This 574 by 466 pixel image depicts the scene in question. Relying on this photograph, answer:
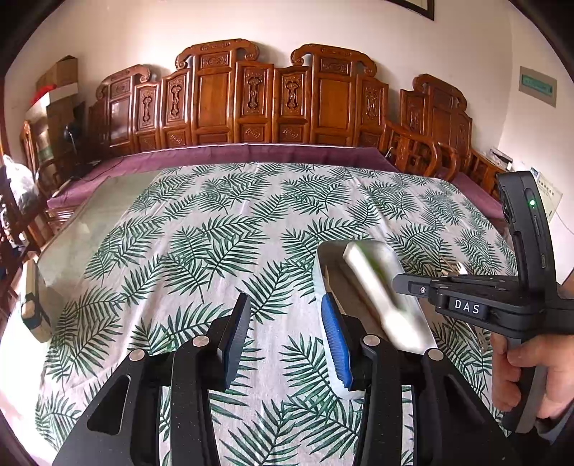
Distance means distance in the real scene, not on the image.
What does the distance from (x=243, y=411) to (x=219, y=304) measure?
0.147 meters

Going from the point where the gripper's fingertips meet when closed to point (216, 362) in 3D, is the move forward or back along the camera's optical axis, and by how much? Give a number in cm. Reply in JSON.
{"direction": "back", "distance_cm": 5.6}

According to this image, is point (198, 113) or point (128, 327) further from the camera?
point (198, 113)

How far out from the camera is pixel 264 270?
0.334 metres

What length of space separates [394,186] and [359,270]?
0.419 meters

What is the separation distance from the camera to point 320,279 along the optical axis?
276mm

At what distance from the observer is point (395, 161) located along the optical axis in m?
1.035

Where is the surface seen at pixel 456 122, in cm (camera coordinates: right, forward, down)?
(123.3, 106.5, -88.4)

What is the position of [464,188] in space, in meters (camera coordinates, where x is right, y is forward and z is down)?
(1.006, 0.919, -0.313)

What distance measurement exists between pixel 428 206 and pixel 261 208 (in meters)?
0.462

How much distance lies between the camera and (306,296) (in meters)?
0.303

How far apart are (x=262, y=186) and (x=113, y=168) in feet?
3.581

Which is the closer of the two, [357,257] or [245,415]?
[245,415]

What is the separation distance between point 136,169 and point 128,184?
1.679 ft

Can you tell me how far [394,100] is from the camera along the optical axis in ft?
3.531

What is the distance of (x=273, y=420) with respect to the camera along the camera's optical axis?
6.99 inches

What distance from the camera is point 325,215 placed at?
0.450m

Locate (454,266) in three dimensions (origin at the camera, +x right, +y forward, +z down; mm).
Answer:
(345, 357, 47)

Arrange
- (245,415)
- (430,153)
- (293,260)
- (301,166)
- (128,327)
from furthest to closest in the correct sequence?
1. (430,153)
2. (301,166)
3. (293,260)
4. (128,327)
5. (245,415)

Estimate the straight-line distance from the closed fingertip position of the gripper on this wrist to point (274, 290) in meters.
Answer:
0.181

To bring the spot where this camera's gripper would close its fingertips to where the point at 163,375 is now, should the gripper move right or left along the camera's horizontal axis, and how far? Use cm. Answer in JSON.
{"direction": "left", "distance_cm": 4.9}

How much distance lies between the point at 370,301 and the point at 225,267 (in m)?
0.224

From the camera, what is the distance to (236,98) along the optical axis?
3.404ft

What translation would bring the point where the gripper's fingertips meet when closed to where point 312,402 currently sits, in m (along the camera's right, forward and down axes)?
(0.028, 0.064, 0.138)

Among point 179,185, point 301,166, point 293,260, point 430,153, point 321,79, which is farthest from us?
point 321,79

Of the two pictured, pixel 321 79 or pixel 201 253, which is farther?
pixel 321 79

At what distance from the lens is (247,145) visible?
3.580 ft
